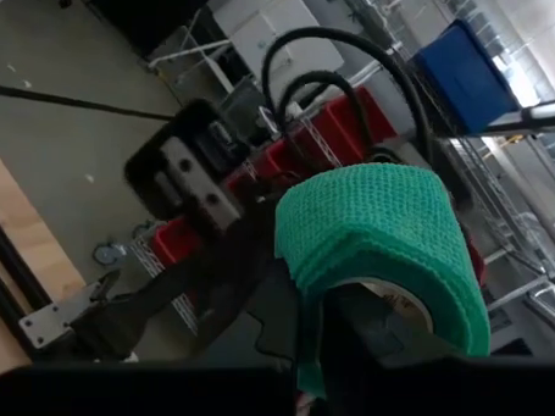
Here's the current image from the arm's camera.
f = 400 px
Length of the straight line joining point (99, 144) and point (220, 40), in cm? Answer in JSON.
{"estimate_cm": 250.9}

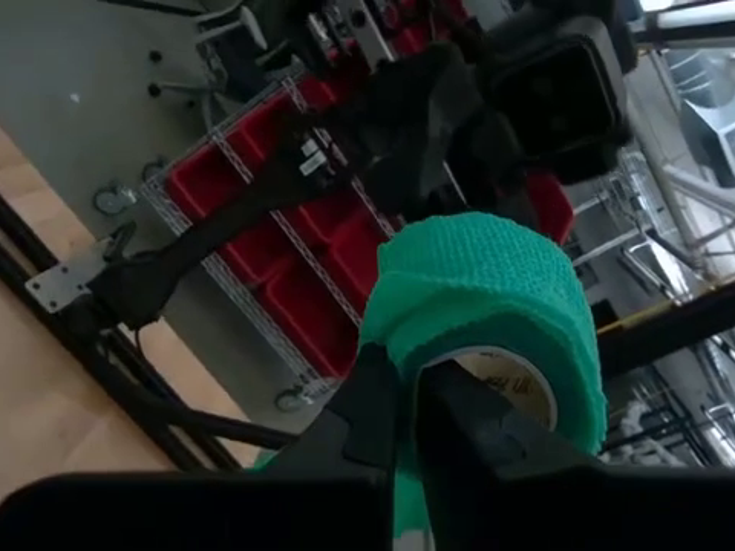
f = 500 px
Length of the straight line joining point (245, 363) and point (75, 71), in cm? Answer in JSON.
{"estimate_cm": 157.9}

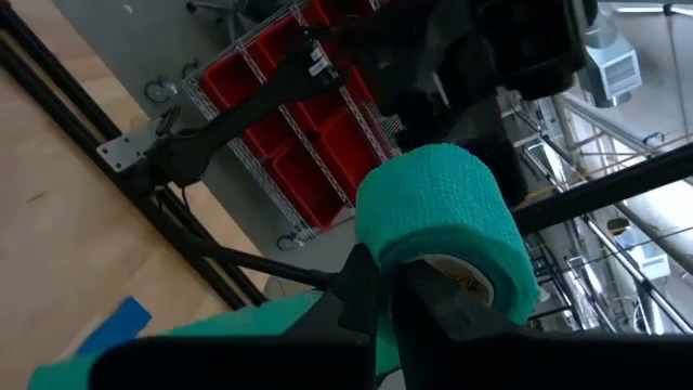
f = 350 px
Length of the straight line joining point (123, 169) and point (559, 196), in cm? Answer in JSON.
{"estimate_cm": 71.7}

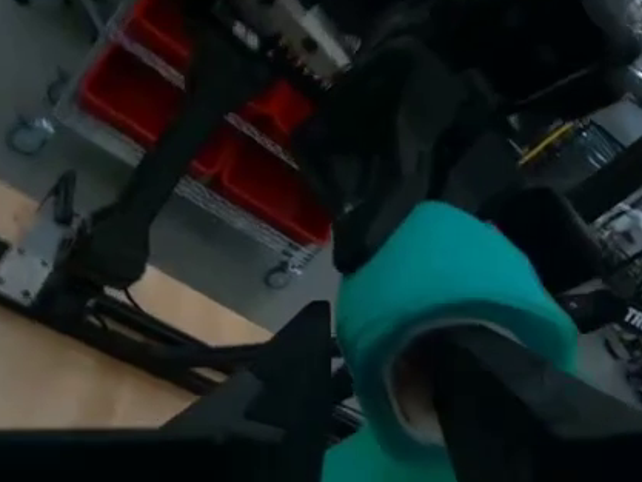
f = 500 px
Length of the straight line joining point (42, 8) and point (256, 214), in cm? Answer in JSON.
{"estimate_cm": 159.7}

